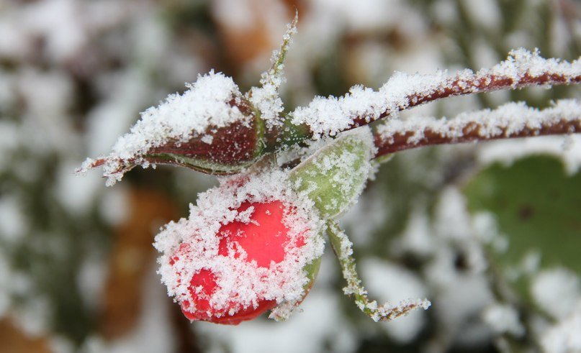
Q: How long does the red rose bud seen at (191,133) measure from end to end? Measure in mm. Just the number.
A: 20
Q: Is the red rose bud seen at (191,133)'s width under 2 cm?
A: Yep
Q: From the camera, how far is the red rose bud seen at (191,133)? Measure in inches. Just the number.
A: 3.6
